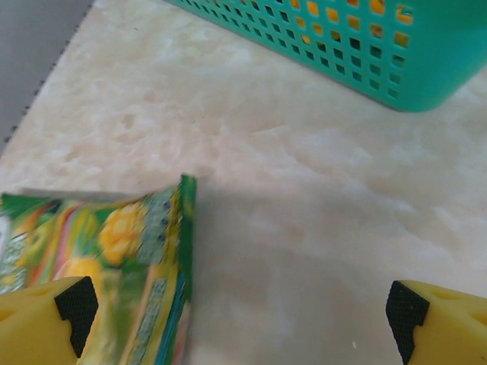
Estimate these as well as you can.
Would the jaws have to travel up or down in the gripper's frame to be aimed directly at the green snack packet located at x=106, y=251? down
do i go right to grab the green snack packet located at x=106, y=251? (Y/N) N
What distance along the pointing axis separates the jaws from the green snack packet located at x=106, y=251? 0.048 m
